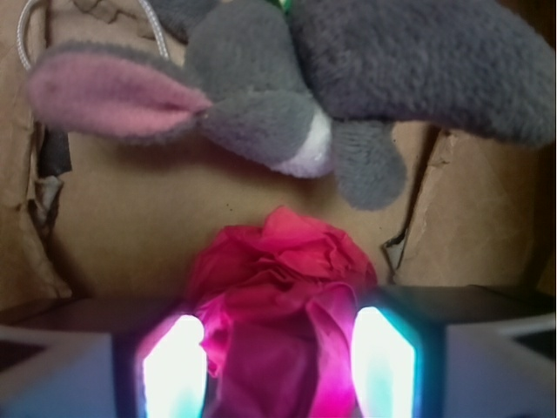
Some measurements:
At which pixel can you see a grey plush mouse, and how far away, in meters? (Use "None" if it's out of view.) [348, 77], 0.04 m
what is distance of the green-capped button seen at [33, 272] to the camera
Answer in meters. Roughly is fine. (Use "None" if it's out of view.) None
